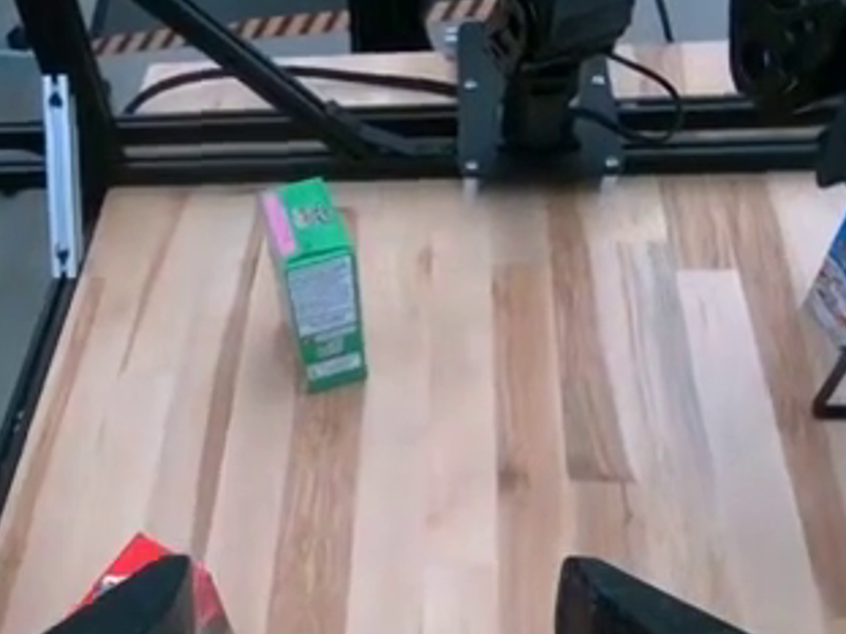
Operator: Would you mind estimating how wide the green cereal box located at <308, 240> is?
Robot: 4cm
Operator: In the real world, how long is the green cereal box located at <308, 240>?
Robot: 13cm
